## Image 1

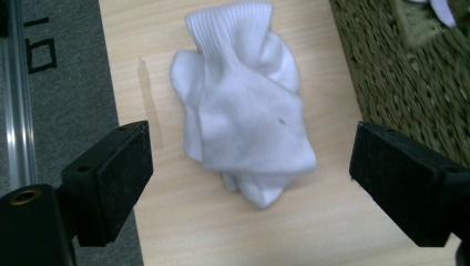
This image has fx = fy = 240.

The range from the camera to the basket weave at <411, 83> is 15 cm.
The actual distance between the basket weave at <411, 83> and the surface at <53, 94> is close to 110 cm.
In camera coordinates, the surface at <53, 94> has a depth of 90 cm.
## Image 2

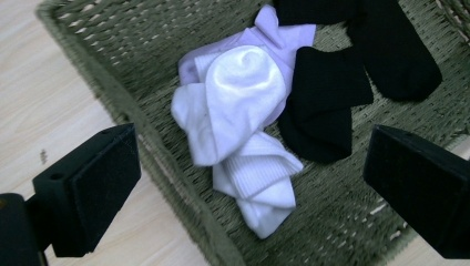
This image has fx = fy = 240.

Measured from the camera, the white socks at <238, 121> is 21 cm away.
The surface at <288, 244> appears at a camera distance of 25 cm.
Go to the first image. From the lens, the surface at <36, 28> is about 94 cm away.
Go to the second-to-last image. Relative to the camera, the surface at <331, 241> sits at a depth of 20 cm.
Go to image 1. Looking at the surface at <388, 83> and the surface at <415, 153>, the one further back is the surface at <388, 83>.
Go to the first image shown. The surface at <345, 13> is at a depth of 21 cm.
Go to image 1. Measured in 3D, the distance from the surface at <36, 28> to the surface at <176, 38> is 106 cm.
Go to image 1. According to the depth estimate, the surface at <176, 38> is 23 cm from the camera.
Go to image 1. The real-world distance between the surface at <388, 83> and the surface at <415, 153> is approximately 12 cm.
